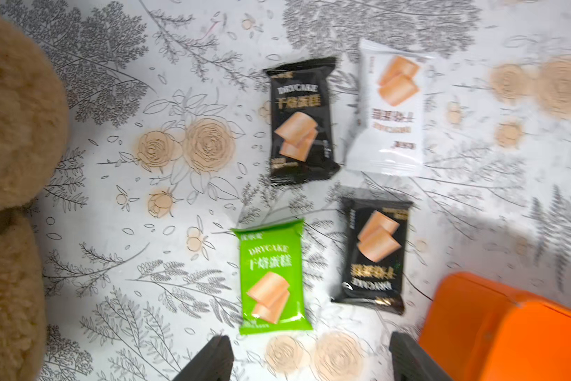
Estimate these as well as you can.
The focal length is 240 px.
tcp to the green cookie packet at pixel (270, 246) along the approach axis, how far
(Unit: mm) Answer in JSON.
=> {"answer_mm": 77}
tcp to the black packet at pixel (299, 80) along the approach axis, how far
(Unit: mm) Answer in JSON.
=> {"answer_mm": 127}
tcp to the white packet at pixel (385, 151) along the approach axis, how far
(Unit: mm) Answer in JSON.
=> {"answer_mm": 109}
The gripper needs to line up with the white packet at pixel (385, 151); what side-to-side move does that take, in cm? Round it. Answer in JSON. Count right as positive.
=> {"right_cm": 6}
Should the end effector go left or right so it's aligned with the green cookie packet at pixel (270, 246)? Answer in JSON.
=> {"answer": "left"}
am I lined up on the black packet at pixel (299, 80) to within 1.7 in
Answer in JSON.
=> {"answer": false}
